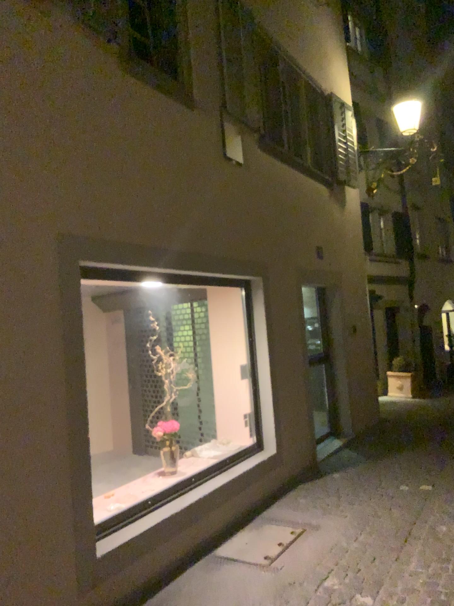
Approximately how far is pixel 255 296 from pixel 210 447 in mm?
1492

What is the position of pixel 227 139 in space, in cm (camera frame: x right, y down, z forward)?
(1, -146, 474)

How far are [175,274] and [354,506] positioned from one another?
97.6 inches

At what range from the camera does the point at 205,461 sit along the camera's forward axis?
4.25 meters

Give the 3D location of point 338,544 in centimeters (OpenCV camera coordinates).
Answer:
(80, 176, 362)

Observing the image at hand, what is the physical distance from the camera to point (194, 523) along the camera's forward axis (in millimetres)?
3719

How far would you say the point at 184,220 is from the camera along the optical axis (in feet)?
13.2

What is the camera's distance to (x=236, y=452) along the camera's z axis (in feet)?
15.0

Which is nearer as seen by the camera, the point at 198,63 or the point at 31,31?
the point at 31,31

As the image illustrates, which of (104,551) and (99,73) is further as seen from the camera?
(99,73)

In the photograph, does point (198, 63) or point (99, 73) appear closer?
point (99, 73)

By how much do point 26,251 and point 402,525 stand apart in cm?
336

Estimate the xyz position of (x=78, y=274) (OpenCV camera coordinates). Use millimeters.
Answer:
(-915, -135, 3143)

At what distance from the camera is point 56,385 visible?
2.75m

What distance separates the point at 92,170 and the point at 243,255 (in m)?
1.93

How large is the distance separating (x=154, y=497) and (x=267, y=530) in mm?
965

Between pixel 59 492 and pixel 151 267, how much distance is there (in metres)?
1.62

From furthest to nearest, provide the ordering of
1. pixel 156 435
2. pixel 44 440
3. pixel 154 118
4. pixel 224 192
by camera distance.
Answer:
pixel 224 192 → pixel 156 435 → pixel 154 118 → pixel 44 440

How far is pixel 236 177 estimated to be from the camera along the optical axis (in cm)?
485

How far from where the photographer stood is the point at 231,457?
4.48 metres

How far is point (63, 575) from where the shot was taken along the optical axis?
106 inches

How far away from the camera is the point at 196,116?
432 cm

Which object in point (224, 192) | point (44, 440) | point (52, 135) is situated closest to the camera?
point (44, 440)
